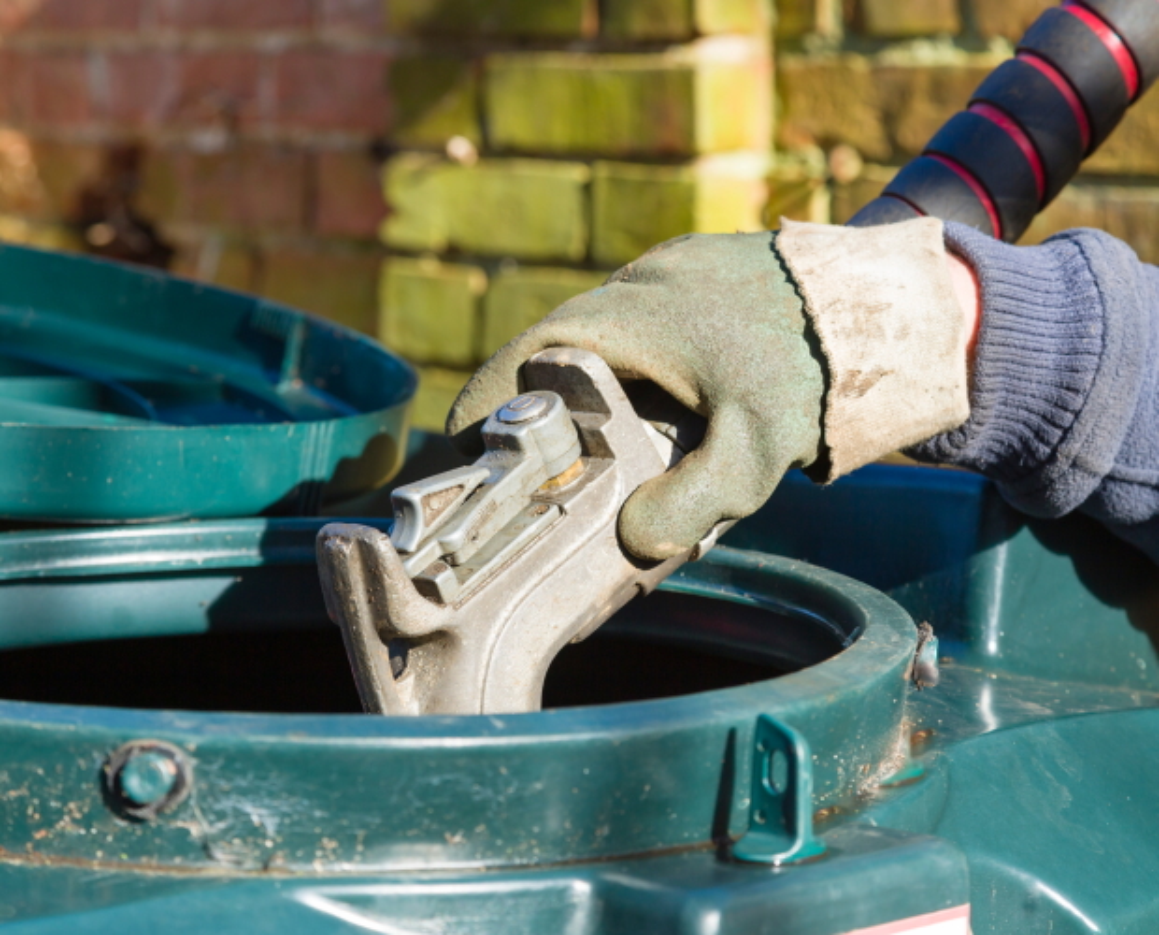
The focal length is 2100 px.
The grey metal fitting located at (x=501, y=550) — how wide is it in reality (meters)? 0.081 meters
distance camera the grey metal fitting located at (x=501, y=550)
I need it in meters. It's roughly 0.758 meters from the lens.
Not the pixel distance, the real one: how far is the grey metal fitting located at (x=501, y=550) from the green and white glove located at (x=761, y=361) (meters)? Estimated: 0.126 meters.
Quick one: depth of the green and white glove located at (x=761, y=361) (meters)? Estimated at 0.799 meters.
